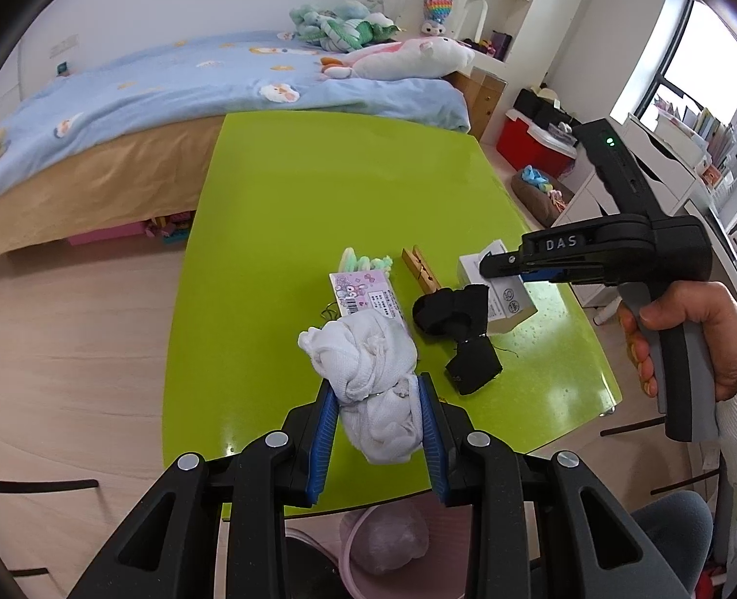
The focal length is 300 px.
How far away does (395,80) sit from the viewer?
543mm

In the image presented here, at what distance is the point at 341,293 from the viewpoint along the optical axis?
0.210 m

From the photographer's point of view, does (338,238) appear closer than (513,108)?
Yes

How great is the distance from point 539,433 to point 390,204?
0.940 ft

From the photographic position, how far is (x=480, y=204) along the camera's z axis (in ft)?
1.283

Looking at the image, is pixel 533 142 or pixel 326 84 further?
pixel 533 142

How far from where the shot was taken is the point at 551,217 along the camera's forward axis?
1119 millimetres

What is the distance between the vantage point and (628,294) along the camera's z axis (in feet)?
0.440

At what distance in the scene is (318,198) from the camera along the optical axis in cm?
31.6

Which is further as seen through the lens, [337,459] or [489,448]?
[337,459]

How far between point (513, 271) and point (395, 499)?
18.2 cm

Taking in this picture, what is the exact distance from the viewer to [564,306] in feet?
1.029

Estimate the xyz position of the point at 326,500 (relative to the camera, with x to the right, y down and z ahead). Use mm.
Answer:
(-28, 125, 156)

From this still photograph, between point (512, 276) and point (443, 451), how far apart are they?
0.180 meters

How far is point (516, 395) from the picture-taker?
0.746ft

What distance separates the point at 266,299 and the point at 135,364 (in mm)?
538

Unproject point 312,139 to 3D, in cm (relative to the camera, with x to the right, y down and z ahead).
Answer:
(-8.5, -23.9, 39.8)

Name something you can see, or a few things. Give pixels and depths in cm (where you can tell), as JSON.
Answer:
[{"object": "bed", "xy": [131, 108]}, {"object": "pink bin", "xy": [389, 550], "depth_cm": 38.6}, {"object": "green table", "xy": [287, 214], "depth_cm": 29.2}, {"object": "wooden clothespin", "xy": [420, 270], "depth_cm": 26.7}, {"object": "pink printed packet", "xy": [369, 297], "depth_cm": 21.3}, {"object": "white balled sock", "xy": [369, 370], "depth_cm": 10.7}]
